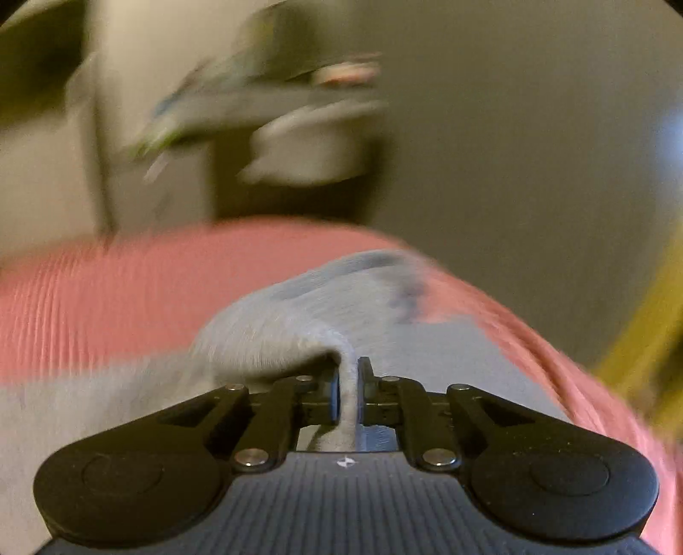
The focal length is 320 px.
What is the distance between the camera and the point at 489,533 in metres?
0.04

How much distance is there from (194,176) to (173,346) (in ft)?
3.66

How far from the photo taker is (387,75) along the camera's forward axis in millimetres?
1249

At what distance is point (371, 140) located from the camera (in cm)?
126.2

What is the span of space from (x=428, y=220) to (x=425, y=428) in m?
1.27

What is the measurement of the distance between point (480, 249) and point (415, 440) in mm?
1098

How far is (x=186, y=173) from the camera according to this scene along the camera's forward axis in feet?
3.67

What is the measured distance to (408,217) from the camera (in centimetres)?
135.2

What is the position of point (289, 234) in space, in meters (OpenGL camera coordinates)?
(-0.080, 0.078, -0.452)

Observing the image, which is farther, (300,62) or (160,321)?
(300,62)

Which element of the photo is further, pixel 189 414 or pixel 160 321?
pixel 160 321

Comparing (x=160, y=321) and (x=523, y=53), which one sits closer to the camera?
(x=160, y=321)

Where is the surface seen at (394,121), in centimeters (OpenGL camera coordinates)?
(22.6, 75.8, -130.0)

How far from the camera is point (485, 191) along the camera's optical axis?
975 mm

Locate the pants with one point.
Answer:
(299, 342)

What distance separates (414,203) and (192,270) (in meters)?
1.11

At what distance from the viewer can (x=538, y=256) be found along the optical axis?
2.775ft

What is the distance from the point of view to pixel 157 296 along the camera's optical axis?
31.3 cm
